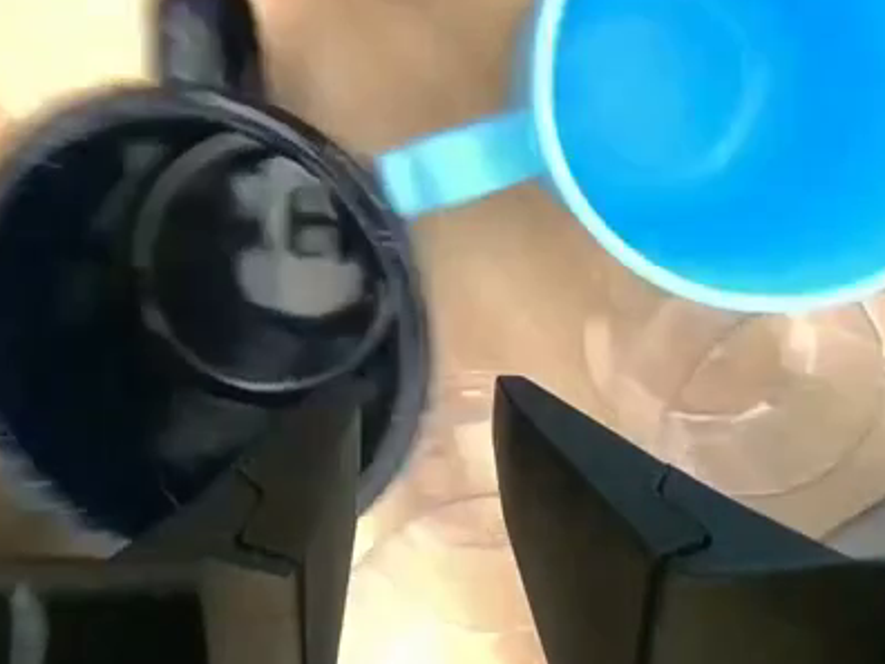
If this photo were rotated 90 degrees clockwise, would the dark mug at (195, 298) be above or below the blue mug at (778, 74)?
Above.
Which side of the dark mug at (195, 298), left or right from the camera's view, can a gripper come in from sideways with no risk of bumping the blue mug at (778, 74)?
Left.
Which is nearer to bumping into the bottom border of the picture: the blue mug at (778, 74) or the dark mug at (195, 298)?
The dark mug.
